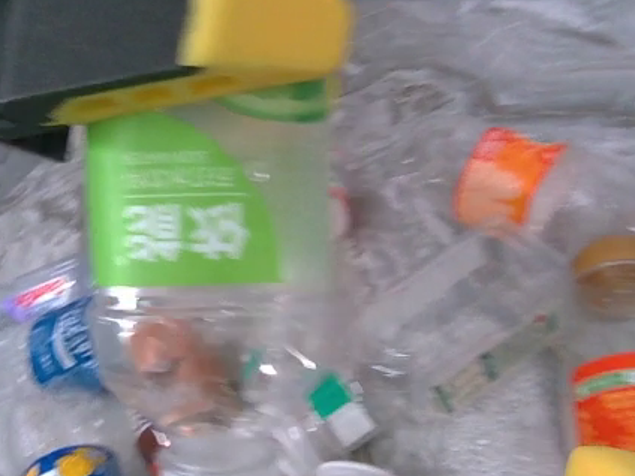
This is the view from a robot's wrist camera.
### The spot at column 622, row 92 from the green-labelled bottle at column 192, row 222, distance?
around 14.5 inches

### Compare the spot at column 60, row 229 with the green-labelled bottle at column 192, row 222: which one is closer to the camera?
the green-labelled bottle at column 192, row 222

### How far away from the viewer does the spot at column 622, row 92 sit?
around 15.8 inches

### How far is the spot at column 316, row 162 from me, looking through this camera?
around 5.3 inches

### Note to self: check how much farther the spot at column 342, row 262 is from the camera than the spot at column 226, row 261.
around 10.6 inches

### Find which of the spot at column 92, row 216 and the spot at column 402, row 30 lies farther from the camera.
the spot at column 402, row 30

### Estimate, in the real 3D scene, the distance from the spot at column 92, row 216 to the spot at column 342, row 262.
around 10.9 inches

